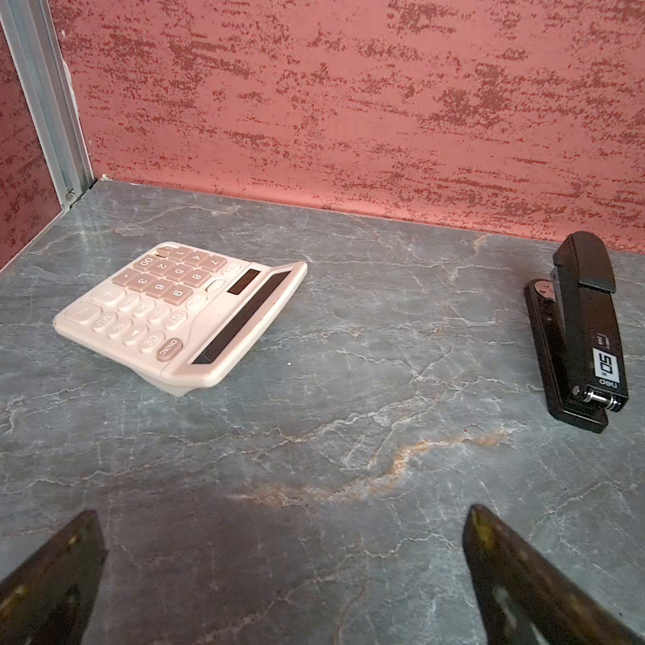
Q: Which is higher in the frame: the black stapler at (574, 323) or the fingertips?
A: the black stapler at (574, 323)
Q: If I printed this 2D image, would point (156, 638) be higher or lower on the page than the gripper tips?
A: lower
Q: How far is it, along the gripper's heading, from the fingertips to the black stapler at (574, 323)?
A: 160 mm
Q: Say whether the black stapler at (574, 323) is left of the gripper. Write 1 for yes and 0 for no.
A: 0
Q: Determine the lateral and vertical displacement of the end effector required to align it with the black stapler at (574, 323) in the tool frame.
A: 203 mm right, 27 mm down
